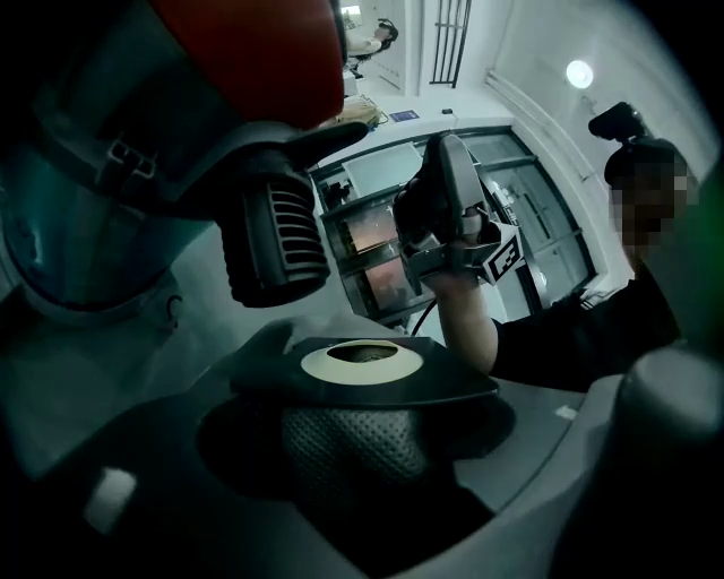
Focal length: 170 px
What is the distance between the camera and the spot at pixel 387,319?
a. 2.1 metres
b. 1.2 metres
a
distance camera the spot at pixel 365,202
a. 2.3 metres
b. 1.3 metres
a
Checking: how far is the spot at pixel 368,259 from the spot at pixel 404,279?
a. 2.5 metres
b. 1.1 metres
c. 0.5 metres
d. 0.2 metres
c
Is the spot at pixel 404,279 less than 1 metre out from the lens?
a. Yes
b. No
b
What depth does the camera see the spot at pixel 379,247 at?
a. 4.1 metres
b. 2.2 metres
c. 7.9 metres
b
